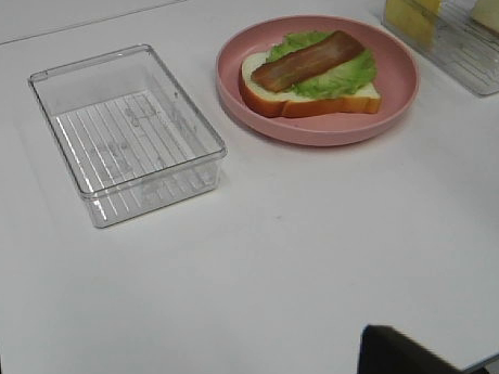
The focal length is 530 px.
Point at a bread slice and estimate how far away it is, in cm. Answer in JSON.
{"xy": [290, 104], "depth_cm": 54.2}
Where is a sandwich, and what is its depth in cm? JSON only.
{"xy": [319, 72], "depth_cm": 55.7}
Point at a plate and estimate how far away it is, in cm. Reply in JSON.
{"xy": [396, 81], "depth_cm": 56.6}
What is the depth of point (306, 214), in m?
0.472
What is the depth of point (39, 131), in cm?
55.6
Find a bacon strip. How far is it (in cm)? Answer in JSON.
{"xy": [337, 49], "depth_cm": 57.4}
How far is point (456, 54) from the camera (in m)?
0.579
